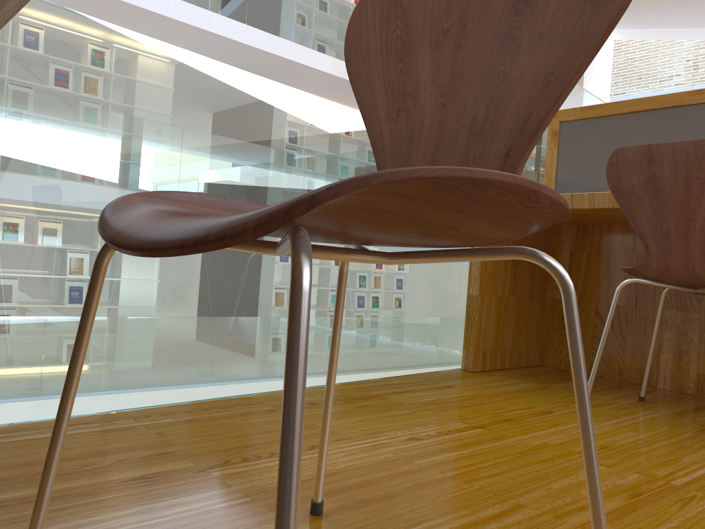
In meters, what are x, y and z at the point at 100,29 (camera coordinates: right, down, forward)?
(-0.48, -0.45, 1.17)

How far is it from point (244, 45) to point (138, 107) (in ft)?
20.3

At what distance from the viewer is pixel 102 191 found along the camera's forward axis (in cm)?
119

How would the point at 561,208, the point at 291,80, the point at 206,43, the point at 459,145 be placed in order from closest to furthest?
the point at 561,208
the point at 459,145
the point at 206,43
the point at 291,80

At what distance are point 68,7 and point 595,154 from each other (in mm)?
5926

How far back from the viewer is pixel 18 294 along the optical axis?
3.59ft

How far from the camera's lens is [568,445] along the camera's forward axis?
125 centimetres

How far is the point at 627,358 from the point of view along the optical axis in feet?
7.07

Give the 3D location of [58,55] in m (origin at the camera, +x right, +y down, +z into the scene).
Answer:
(-0.54, -0.38, 1.12)

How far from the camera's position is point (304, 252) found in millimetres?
340

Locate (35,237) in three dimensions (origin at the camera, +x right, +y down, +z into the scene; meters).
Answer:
(-0.58, -0.05, 1.11)

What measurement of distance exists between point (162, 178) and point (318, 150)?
0.46 m

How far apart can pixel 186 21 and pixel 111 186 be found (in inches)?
233

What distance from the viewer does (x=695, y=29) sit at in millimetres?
8919

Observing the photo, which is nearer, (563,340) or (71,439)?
(71,439)

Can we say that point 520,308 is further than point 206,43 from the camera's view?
No

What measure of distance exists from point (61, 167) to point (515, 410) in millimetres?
1176

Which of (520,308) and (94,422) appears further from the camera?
(520,308)

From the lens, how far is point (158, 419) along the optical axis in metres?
1.21

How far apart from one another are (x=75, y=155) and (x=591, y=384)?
4.31 ft

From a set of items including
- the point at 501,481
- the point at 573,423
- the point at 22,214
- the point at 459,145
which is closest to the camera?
the point at 459,145

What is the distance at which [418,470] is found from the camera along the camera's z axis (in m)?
1.02

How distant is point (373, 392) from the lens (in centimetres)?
164
